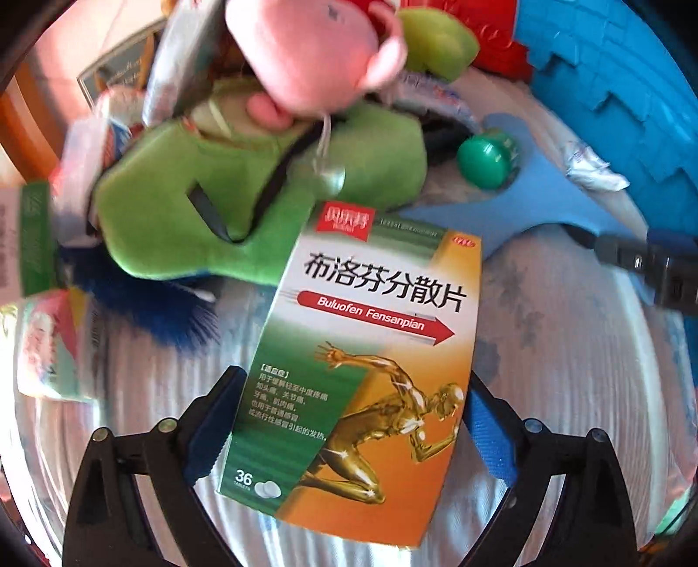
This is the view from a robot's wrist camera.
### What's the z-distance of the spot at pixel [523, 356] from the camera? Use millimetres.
Roughly 125mm from the viewpoint.

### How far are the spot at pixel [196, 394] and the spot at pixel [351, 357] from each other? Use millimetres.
Estimated: 92mm.

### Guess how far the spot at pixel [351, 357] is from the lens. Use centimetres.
9.3cm or so.

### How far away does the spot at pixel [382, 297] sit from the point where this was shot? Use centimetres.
Somewhere near 10.3cm.

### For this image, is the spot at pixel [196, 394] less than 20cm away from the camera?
Yes.

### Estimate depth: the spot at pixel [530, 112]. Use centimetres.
The depth is 25.4cm.

